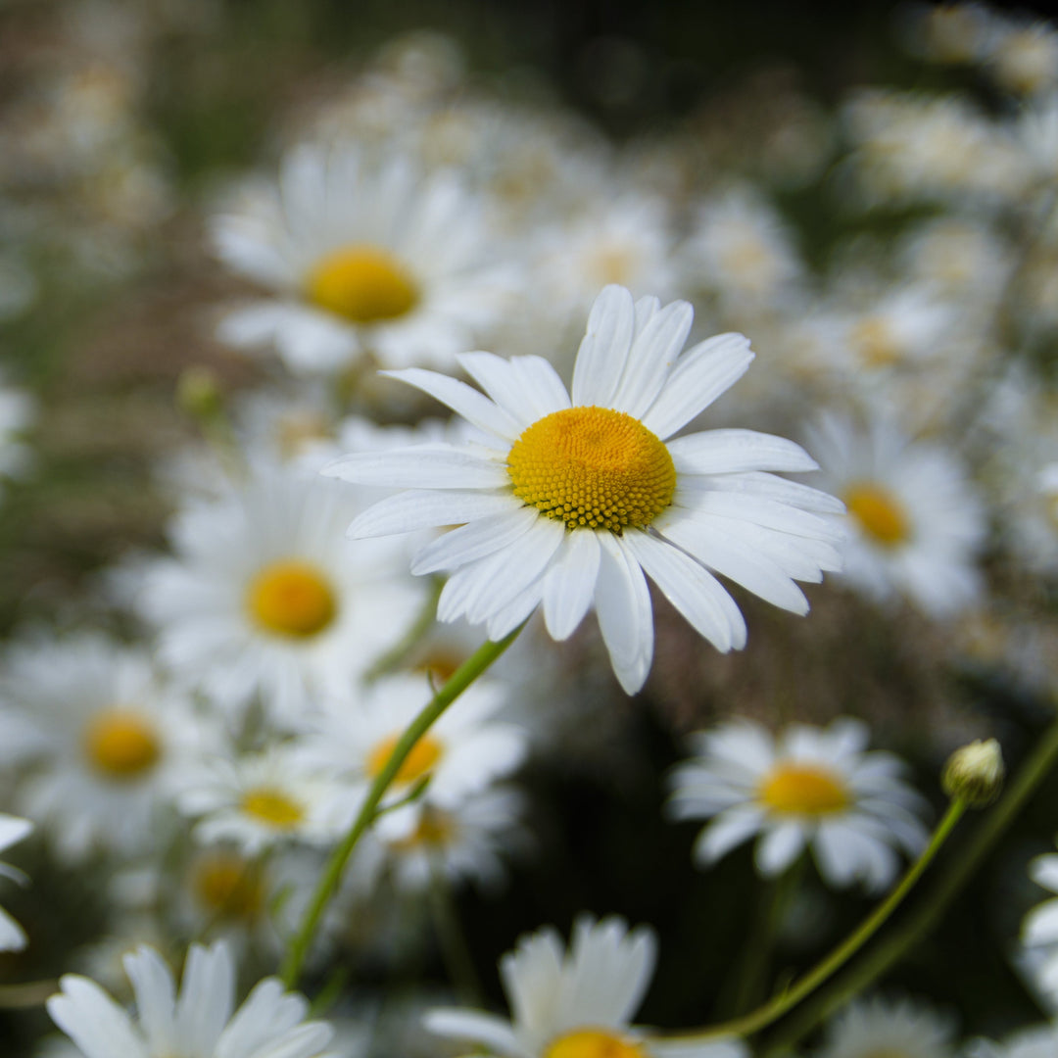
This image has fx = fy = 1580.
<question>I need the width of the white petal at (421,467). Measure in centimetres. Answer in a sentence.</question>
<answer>A grasp on the white petal at (421,467) requires a jaw opening of about 0.4cm.</answer>
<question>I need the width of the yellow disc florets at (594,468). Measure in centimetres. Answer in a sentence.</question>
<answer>A grasp on the yellow disc florets at (594,468) requires a jaw opening of about 1.6cm.</answer>
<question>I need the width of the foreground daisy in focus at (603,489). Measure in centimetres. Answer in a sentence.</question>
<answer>A grasp on the foreground daisy in focus at (603,489) requires a jaw opening of about 5.0cm.</answer>
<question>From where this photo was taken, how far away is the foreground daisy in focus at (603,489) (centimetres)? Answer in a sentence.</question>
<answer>Along the camera's viewing axis, the foreground daisy in focus at (603,489) is 15.1cm out.</answer>
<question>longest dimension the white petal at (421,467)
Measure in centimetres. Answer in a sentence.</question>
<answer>A ruler laid along the white petal at (421,467) would read about 1.7cm.</answer>
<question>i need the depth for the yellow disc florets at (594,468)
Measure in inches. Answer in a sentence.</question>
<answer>Looking through the camera, the yellow disc florets at (594,468) is about 6.0in away.</answer>
